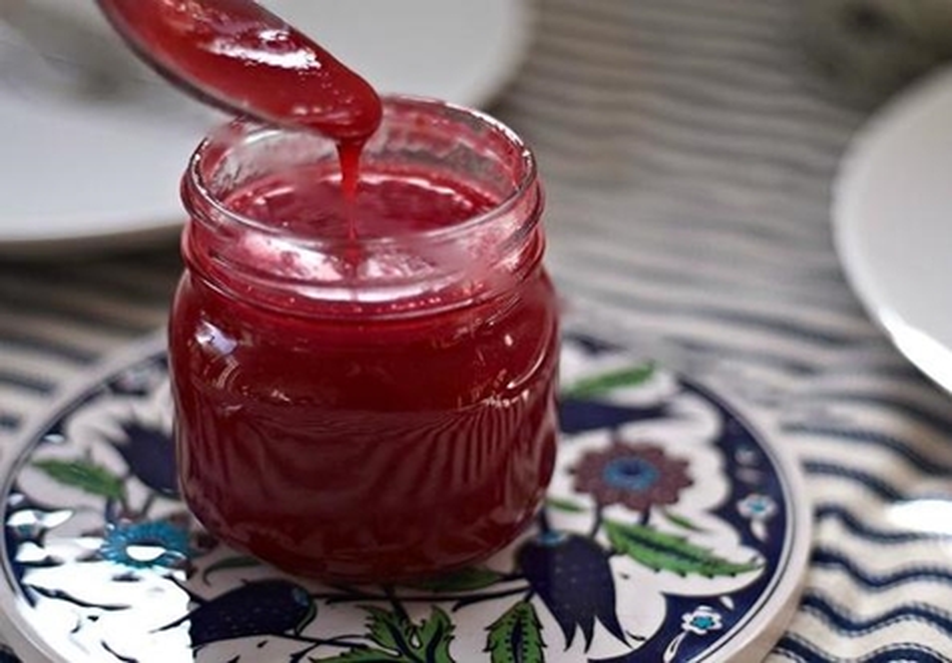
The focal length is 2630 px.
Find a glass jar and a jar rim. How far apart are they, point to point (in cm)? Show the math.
Glass jar: pixel (367, 347), depth: about 47.0 cm
Jar rim: pixel (367, 243), depth: about 46.5 cm
Offset across the image: about 1.8 cm
Depth offset = 47.0 - 46.5 = 0.5 cm
Distance = sqrt(offset across the image^2 + depth offset^2) = sqrt(1.8^2 + 0.5^2) = 1.9 cm
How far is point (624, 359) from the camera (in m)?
0.574
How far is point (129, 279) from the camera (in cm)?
62.2
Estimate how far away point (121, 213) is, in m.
0.598
